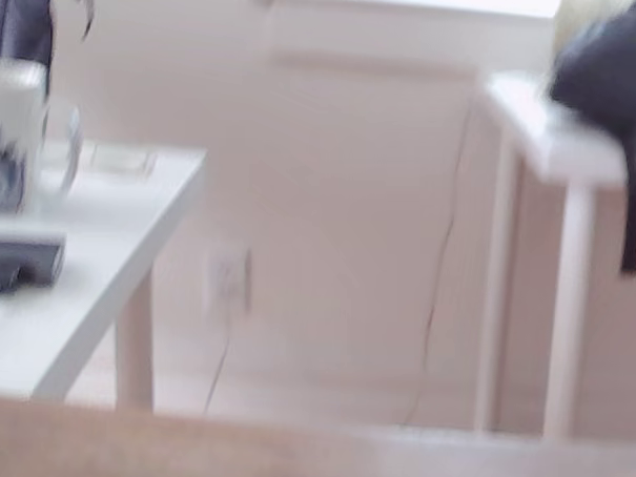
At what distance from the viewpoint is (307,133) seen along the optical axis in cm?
207.0

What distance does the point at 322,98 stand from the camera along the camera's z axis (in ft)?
6.736

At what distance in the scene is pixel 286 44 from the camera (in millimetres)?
2033

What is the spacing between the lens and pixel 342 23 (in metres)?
2.016

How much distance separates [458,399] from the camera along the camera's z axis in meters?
2.200

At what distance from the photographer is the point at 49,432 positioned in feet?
1.725

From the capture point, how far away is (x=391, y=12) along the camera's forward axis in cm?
200.1
